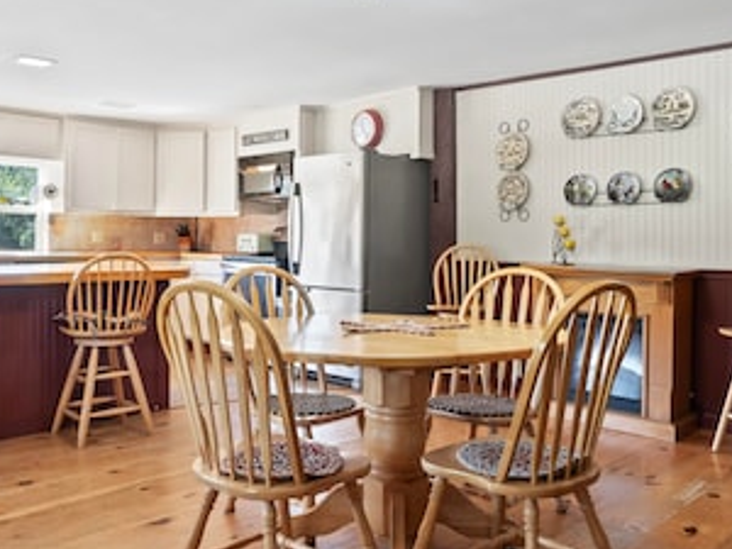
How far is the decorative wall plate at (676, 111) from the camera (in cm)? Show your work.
Endpoints: (649, 109), (697, 109)
Actual span ~ 27.7 cm
Span in the image = 697 - 649 = 48 px
Focal length ~ 740 px
Depth = focal length * actual span / span in the image = 740 * 27.7 / 48 = 427.0 cm
